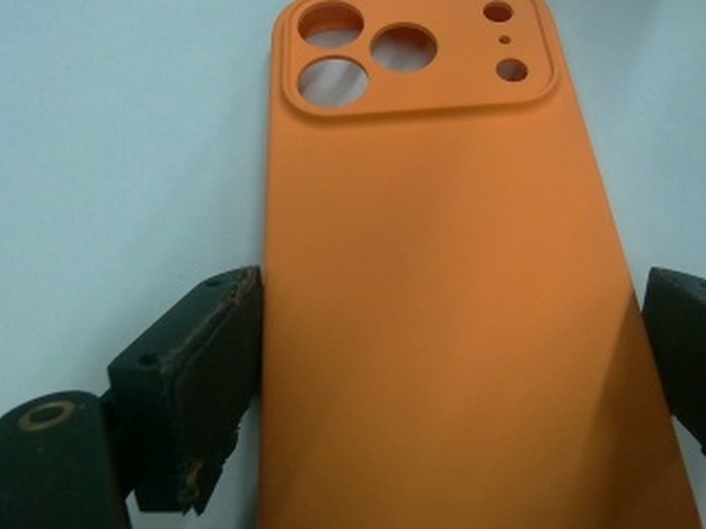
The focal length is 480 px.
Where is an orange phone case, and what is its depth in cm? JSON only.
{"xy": [466, 408], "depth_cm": 7.8}
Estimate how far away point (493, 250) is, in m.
0.09
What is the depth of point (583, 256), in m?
0.09
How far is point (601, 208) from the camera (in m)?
0.09
